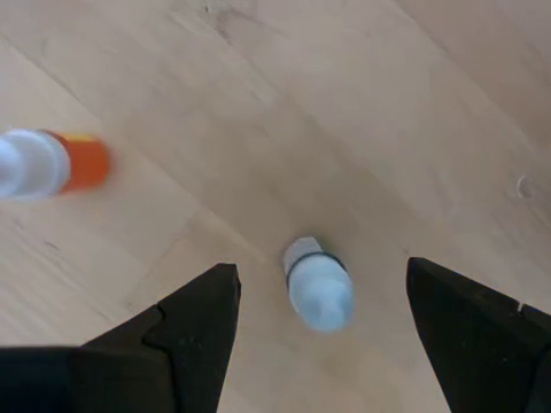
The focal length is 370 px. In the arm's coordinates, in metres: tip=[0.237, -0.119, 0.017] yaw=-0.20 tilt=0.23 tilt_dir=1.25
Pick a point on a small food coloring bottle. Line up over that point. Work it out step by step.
Small food coloring bottle: pixel (317, 285)
Where the gripper would land: (324, 271)
Offset right in the image ~ -0.005 m
Offset up in the image ~ 0.002 m
Image right, in the arm's axes = (cos(yaw), sin(yaw)) = (cos(-0.20), sin(-0.20)) = (0.980, -0.199)
Image up, in the arm's axes = (-sin(yaw), cos(yaw)) = (0.199, 0.980)
Move = offset right * image right + offset up * image up = -0.005 * (0.980, -0.199) + 0.002 * (0.199, 0.980) = (-0.005, 0.003) m
Target = tip + move = (0.237, -0.119) + (-0.005, 0.003) = (0.232, -0.116) m
Distance to move = sqrt((-0.005)**2 + 0.003**2) = 0.006 m
Already lined up (within 0.02 m)? 0.006 < 0.02, so yes
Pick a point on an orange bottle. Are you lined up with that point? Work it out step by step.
Orange bottle: pixel (25, 163)
Where the gripper would land: (324, 271)
Offset right in the image ~ -0.074 m
Offset up in the image ~ 0.032 m
Image right, in the arm's axes = (cos(yaw), sin(yaw)) = (cos(-0.20), sin(-0.20)) = (0.980, -0.199)
Image up, in the arm's axes = (-sin(yaw), cos(yaw)) = (0.199, 0.980)
Move = offset right * image right + offset up * image up = -0.074 * (0.980, -0.199) + 0.032 * (0.199, 0.980) = (-0.066, 0.046) m
Target = tip + move = (0.237, -0.119) + (-0.066, 0.046) = (0.171, -0.073) m
Distance to move = sqrt((-0.066)**2 + 0.046**2) = 0.080 m
Lined up (within 0.02 m)? 0.080 >= 0.02, so no
